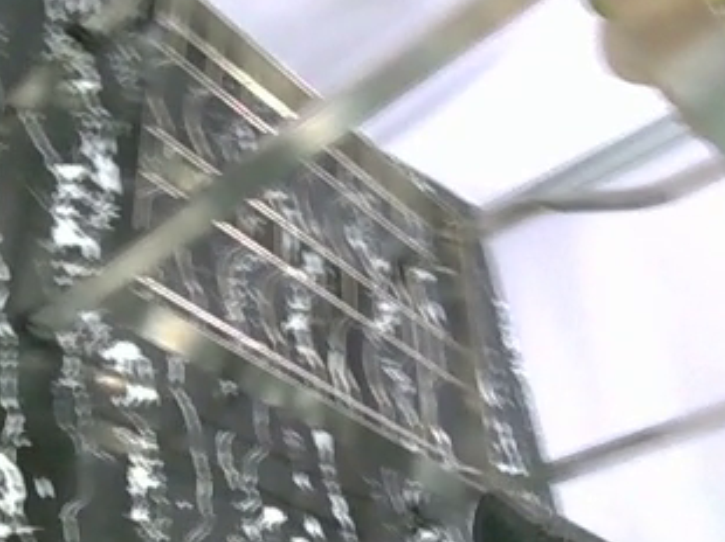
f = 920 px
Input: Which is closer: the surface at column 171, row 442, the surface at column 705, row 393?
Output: the surface at column 171, row 442
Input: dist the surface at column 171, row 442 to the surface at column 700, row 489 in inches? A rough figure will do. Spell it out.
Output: twenty-three inches
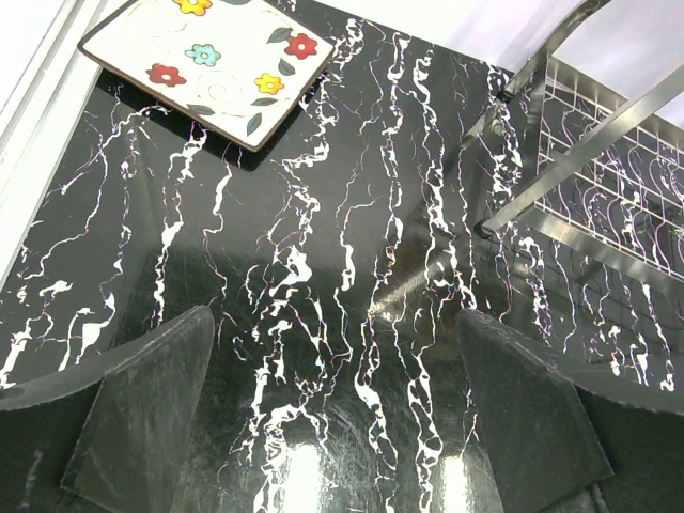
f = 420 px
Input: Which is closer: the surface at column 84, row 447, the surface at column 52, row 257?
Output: the surface at column 84, row 447
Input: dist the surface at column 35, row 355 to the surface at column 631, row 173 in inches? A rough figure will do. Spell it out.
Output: thirty-two inches
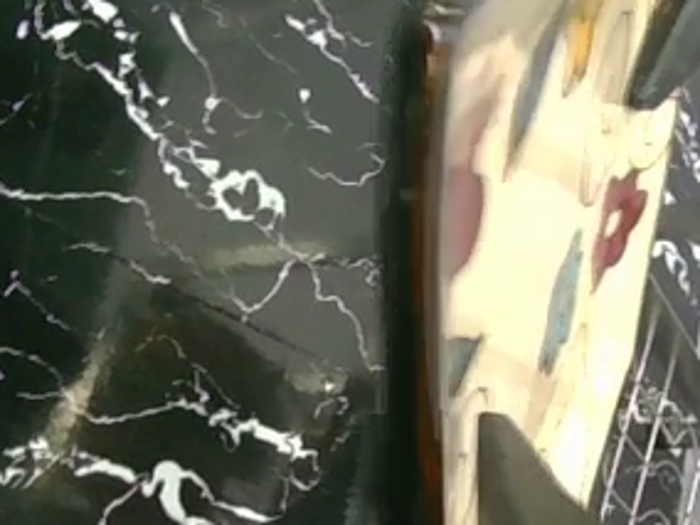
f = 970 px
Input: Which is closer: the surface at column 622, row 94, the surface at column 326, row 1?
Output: the surface at column 622, row 94
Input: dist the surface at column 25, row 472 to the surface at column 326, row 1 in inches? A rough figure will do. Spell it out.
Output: ten inches
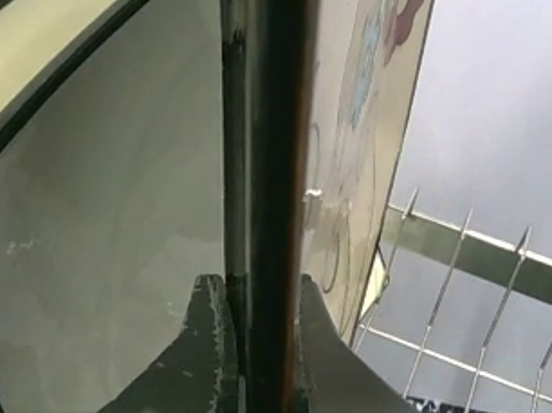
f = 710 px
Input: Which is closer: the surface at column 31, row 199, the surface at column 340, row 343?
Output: the surface at column 340, row 343
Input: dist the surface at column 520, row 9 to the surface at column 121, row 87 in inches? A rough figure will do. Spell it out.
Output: fourteen inches
